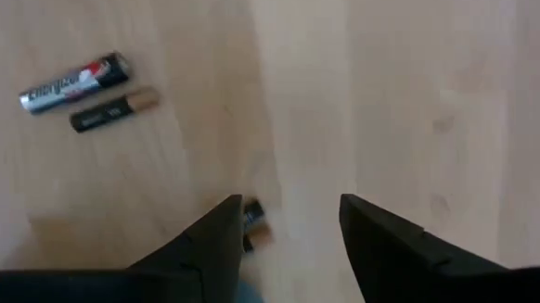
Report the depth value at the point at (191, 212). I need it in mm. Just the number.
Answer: 170
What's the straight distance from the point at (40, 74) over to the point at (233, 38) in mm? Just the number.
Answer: 97
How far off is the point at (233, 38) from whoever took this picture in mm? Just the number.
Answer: 150
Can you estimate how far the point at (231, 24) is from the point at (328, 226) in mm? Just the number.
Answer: 125
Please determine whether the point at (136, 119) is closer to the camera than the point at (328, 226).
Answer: Yes
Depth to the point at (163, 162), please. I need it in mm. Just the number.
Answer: 162
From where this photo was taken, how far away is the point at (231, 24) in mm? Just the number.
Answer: 148
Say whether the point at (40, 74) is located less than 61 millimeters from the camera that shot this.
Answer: No
